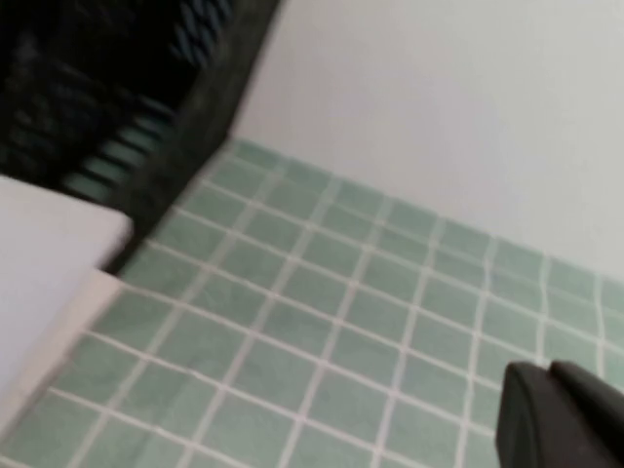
the point at (339,364) distance from viewpoint ... 14.8 inches.
the point at (279,272) depth ... 16.3 inches.
the point at (341,78) distance to camera ... 17.9 inches.
range to the point at (472,333) ... 16.9 inches.
which nearer the point at (308,17) or the point at (295,136) ... The point at (308,17).
